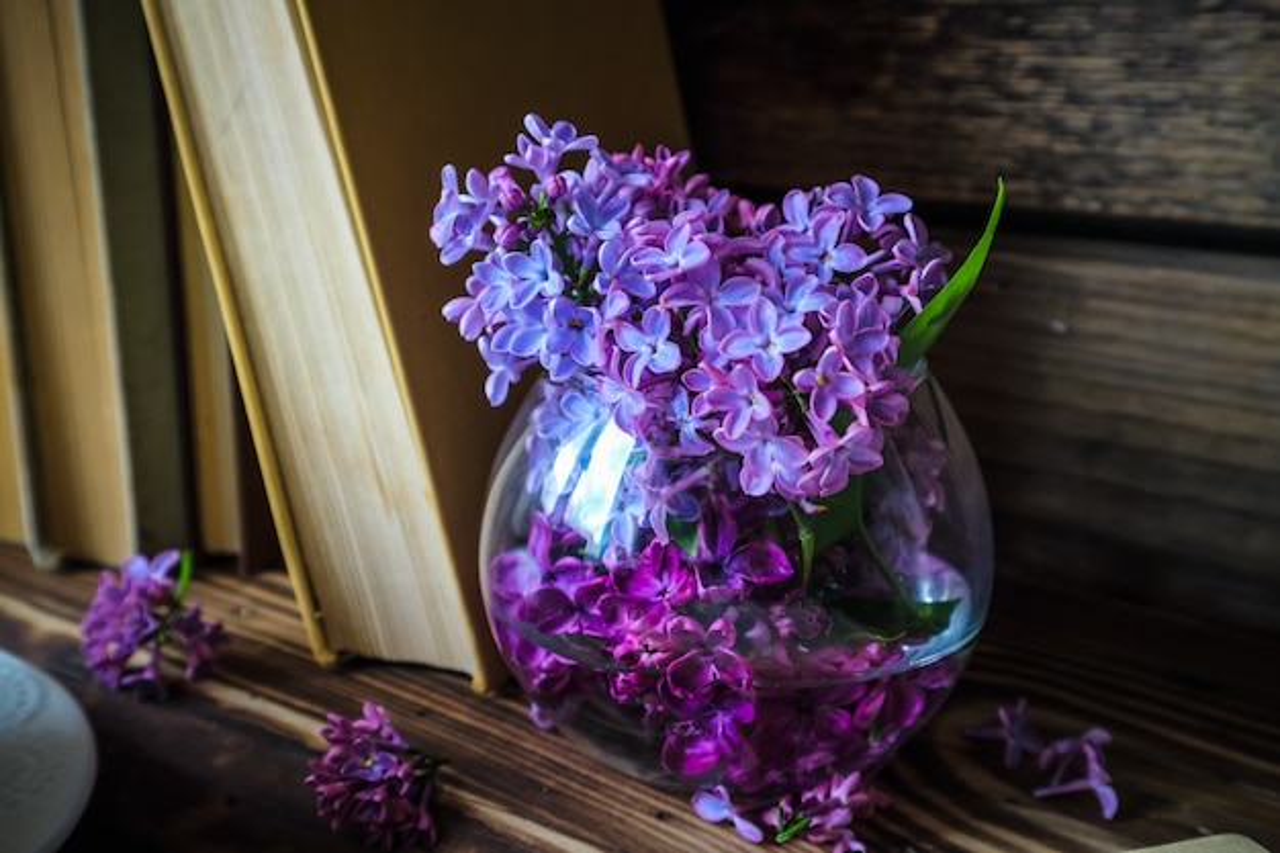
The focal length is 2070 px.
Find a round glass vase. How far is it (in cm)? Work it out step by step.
Pixel: (730, 596)
Edge pixels: (481, 579), (984, 616)
Apparent size = sqrt((984 - 481)^2 + (616 - 579)^2) = 504 px
True size ≈ 11.2 cm
Distance from the camera = focal length * true size / apparent size = 2070 * 11.2 / 504 = 46.0 cm
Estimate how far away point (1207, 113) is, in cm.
53.4
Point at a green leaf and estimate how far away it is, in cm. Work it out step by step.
Pixel: (949, 295)
Edge pixels: (902, 365), (1002, 181)
Apparent size = sqrt((1002 - 902)^2 + (365 - 181)^2) = 209 px
True size ≈ 4.5 cm
Distance from the camera = focal length * true size / apparent size = 2070 * 4.5 / 209 = 44.6 cm
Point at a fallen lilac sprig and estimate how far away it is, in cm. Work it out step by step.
Pixel: (148, 624)
Edge pixels: (121, 688), (176, 551)
Apparent size = sqrt((176 - 121)^2 + (688 - 551)^2) = 148 px
True size ≈ 3.9 cm
Distance from the camera = focal length * true size / apparent size = 2070 * 3.9 / 148 = 54.5 cm
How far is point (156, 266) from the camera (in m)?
0.571
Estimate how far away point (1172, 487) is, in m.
0.572
